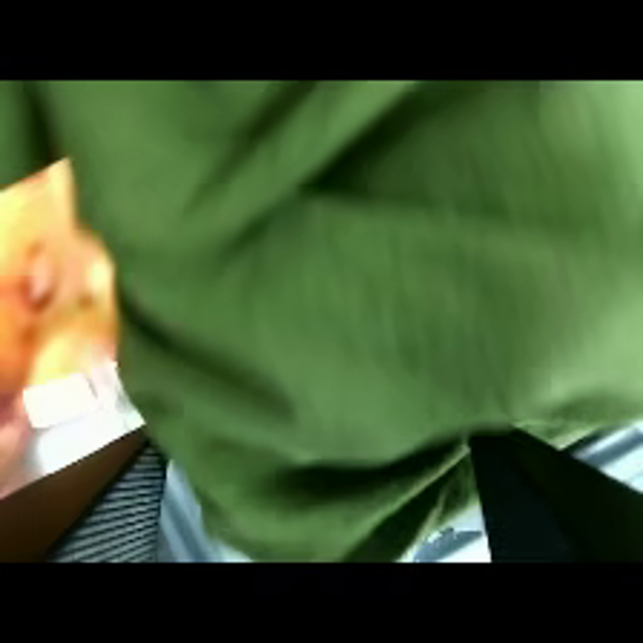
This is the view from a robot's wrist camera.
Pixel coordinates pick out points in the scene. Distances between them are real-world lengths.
Measured point to point, the spot at pixel (76, 434) and the spot at pixel (27, 460) are 0.5 in apart.
Along the camera's viewing axis, the spot at pixel (27, 460) is 6.2 in out.
The camera is separated from the spot at pixel (76, 434) by 6.4 in.
From where the picture was taken, the spot at pixel (73, 411) is about 6.3 in away.
